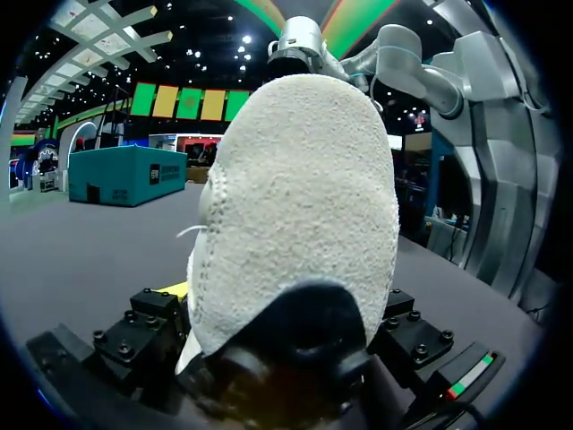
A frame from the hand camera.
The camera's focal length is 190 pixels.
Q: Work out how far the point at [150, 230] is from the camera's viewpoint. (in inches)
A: 9.4 inches
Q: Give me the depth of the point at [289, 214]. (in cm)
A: 5.0 centimetres
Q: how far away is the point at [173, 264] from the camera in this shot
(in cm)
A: 16.7 centimetres
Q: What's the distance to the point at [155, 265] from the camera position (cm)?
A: 15.6 centimetres
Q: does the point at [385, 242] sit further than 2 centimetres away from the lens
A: yes
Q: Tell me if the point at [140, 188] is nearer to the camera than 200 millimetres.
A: no
